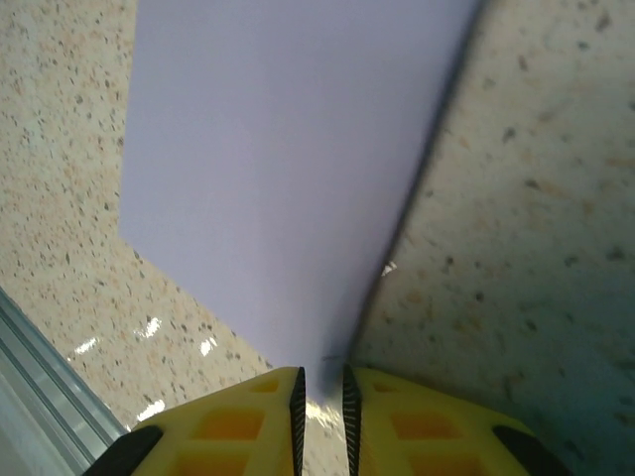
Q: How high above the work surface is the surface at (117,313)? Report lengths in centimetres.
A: 0.0 centimeters
